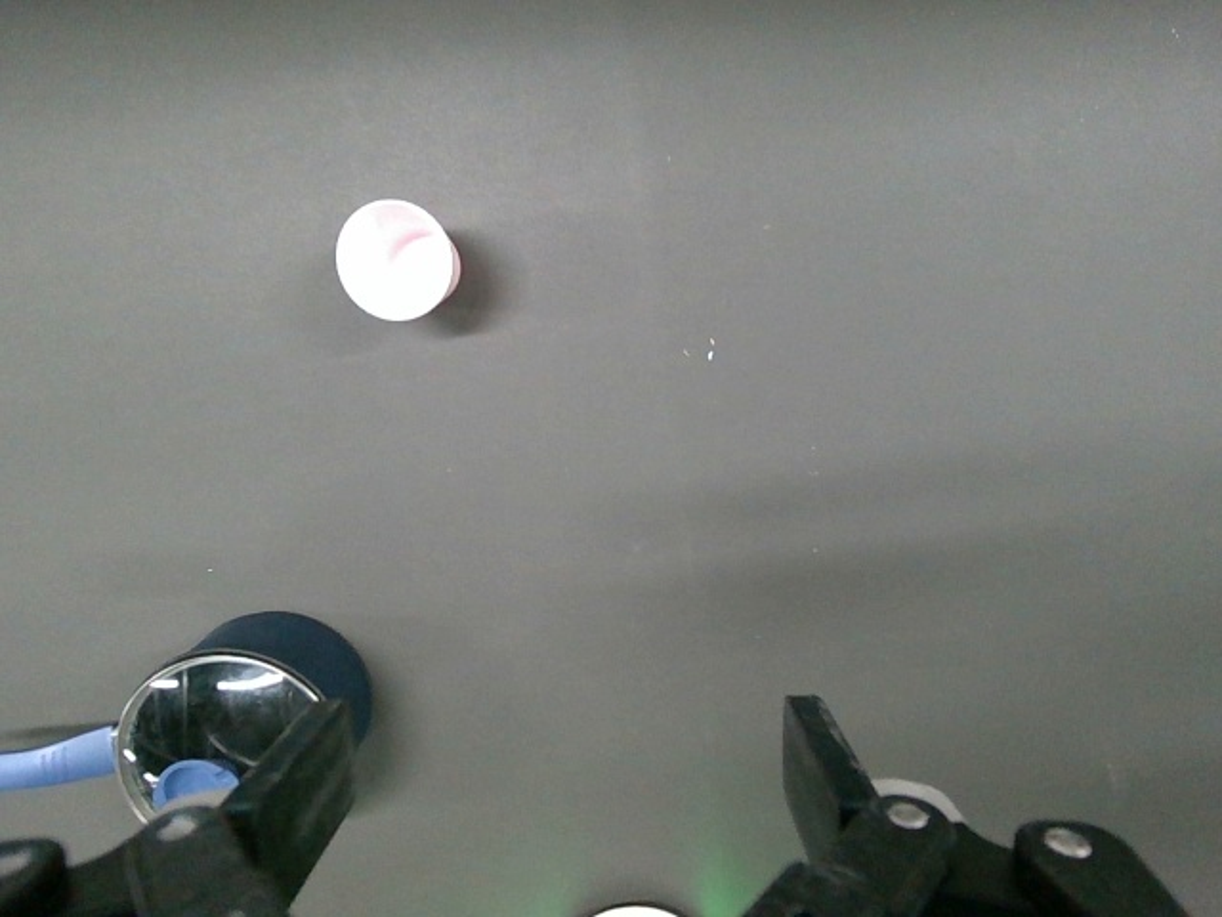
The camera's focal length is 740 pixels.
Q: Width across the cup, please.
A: 81 mm
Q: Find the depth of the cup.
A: 504 mm
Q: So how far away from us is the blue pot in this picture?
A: 557 mm
